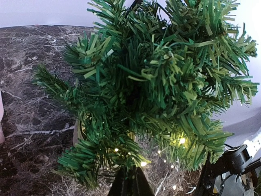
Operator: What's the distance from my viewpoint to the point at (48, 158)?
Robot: Looks like 188 mm.
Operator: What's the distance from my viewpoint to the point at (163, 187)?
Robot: Looks like 270 mm.
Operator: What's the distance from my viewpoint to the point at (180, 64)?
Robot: Looks like 75 mm.
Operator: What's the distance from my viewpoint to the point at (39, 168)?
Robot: Looks like 169 mm.
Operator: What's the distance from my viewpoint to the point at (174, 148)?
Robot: Looks like 120 mm.
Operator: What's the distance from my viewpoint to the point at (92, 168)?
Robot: Looks like 92 mm.
